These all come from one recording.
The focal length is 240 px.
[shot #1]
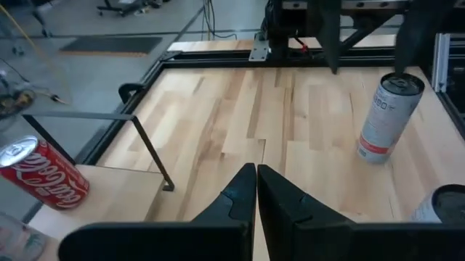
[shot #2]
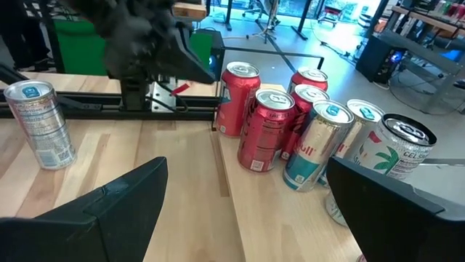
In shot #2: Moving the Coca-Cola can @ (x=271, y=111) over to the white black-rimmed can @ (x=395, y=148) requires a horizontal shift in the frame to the right.
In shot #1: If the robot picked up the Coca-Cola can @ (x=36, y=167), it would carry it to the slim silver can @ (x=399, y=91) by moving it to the right in the frame.
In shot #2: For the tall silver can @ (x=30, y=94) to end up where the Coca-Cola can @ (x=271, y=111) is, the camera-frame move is 31.4 cm to the right, 2.2 cm down and 0.1 cm back.
